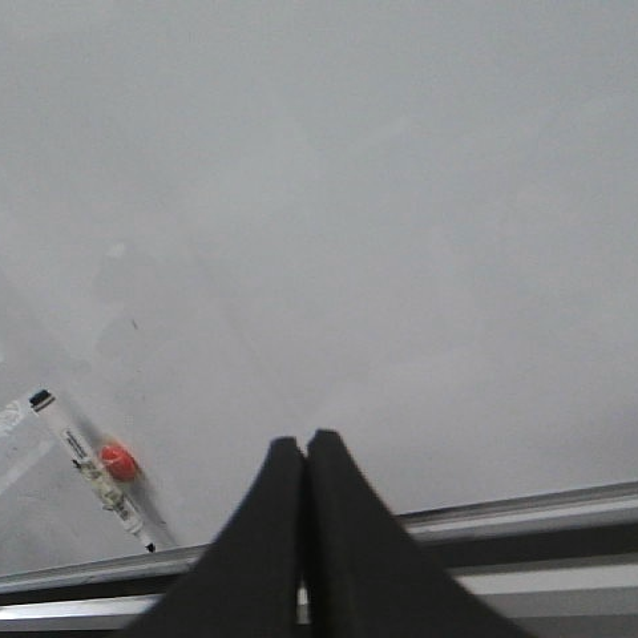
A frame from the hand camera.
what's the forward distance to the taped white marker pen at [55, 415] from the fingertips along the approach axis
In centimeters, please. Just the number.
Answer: 30
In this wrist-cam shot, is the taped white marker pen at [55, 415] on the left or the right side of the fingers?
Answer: left
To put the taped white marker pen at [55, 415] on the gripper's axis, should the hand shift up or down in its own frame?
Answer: down
